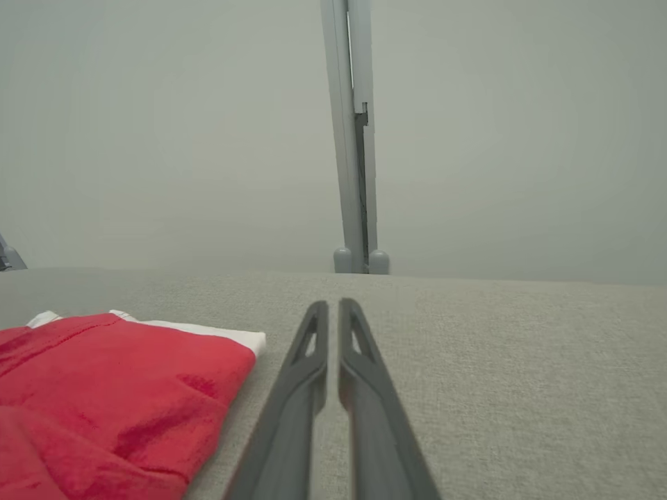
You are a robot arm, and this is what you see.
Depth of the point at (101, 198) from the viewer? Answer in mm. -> 796 mm
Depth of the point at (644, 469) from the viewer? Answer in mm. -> 157 mm
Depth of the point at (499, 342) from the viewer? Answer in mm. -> 252 mm
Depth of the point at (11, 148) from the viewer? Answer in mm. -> 785 mm
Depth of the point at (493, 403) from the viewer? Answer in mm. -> 201 mm
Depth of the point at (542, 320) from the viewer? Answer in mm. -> 275 mm
